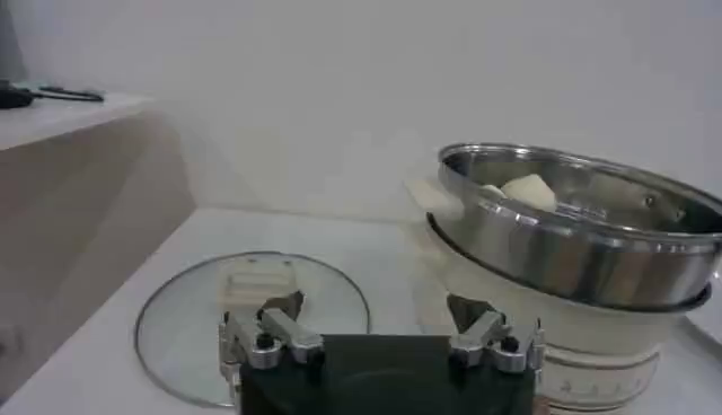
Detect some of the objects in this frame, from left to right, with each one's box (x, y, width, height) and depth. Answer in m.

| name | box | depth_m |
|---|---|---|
| glass pot lid | [134, 251, 237, 156] | 0.430 |
| white electric cooker | [410, 223, 271, 191] | 0.344 |
| stainless steel steamer pot | [430, 143, 292, 168] | 0.280 |

